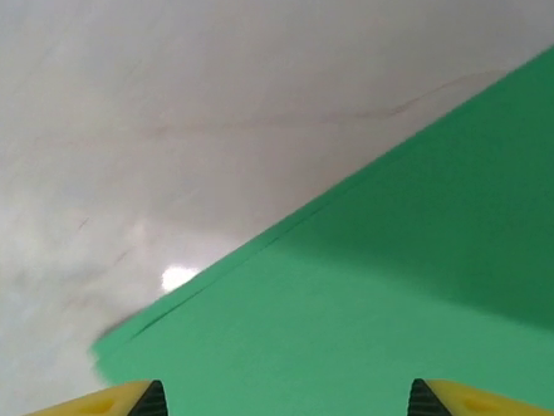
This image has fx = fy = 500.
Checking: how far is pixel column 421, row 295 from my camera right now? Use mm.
117 mm
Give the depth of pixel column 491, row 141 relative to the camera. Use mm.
104 mm
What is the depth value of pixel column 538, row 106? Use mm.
100 mm
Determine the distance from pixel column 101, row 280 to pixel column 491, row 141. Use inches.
4.4 in
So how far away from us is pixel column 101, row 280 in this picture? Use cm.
14.5 cm
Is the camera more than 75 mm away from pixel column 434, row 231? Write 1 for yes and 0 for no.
1
